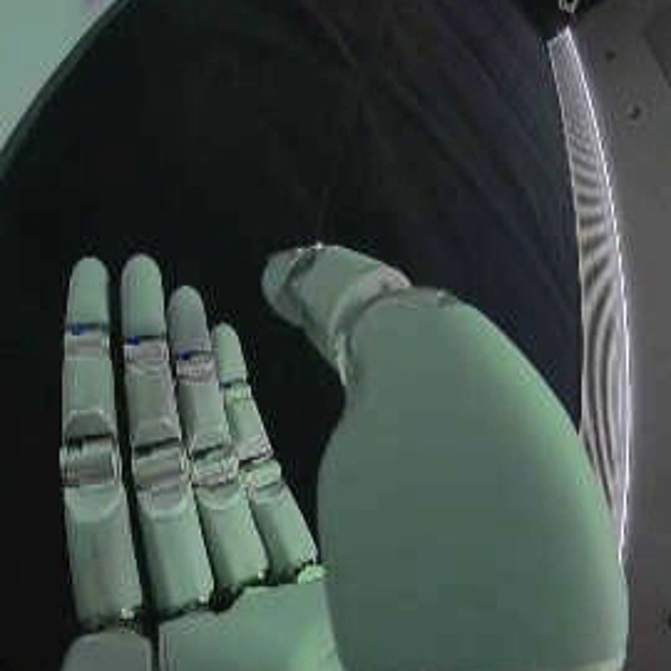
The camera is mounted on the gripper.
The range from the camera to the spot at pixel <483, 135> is 104 centimetres.
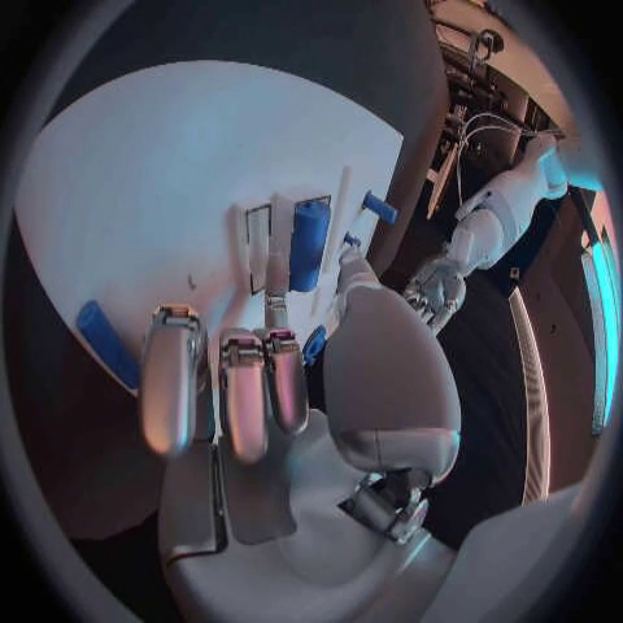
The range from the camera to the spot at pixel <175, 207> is 7 centimetres.
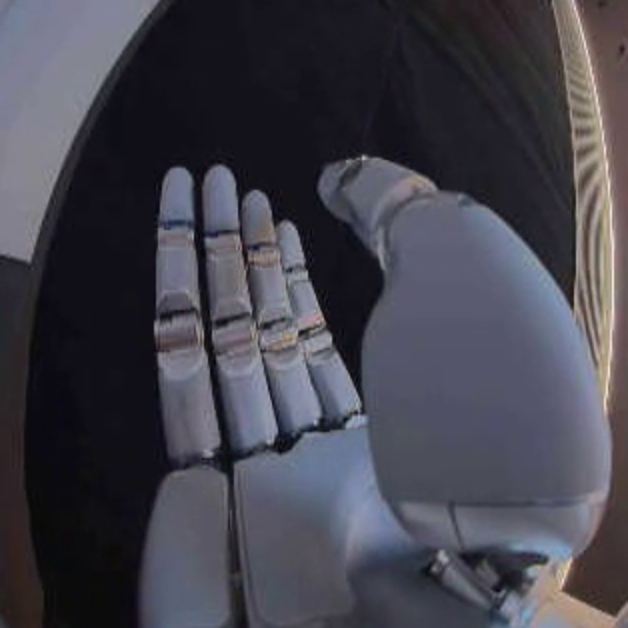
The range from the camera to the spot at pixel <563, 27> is 90 centimetres.
